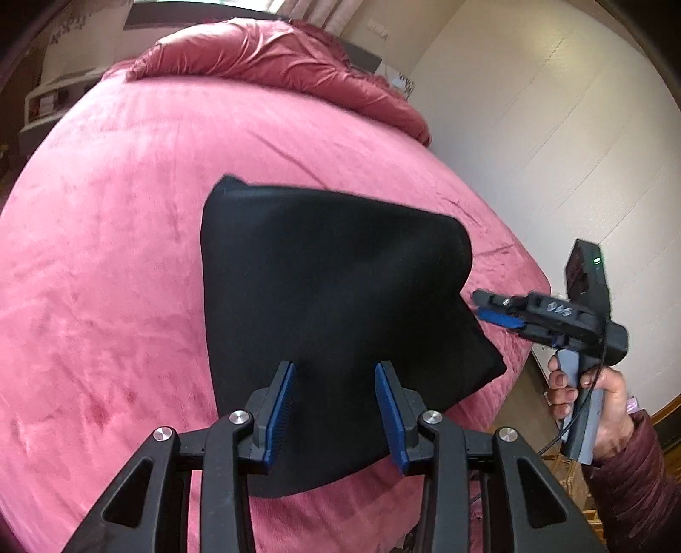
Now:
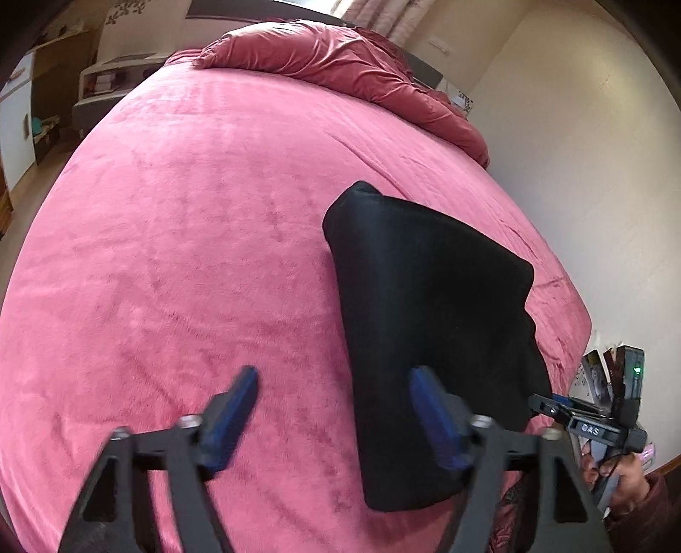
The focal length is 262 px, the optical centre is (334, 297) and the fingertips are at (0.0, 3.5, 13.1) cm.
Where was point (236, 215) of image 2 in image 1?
[140, 222]
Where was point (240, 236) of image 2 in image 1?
[142, 242]
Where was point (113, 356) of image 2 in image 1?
[47, 364]
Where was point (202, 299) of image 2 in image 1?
[109, 304]
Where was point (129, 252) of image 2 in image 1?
[54, 271]
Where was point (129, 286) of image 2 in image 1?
[55, 301]
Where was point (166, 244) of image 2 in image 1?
[82, 259]
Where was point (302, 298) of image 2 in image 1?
[195, 292]
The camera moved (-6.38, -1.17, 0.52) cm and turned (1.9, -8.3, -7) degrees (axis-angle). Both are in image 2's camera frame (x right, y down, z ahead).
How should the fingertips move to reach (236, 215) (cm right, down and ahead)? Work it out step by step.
Match in image 1: (140, 222)
Lens distortion: too large to triangulate
Depth by eye ≈ 23.4 cm
Right of the camera ≈ -9.6 cm
Down from the camera ≈ -8.0 cm
From the fingertips = (right, down, depth) - fingertips = (-9.6, -8.0, 23.4) - (0.0, 3.5, 13.1) = (-9.6, -11.5, 10.3) cm
Would the fingertips close on that exact spot? no
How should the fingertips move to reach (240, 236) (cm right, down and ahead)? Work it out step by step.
Match in image 1: (142, 242)
Lens distortion: too large to triangulate
Depth by eye ≈ 22.3 cm
Right of the camera ≈ -8.6 cm
Down from the camera ≈ -5.6 cm
From the fingertips = (right, down, depth) - fingertips = (-8.6, -5.6, 22.3) - (0.0, 3.5, 13.1) = (-8.6, -9.1, 9.2) cm
Would the fingertips close on that exact spot? no
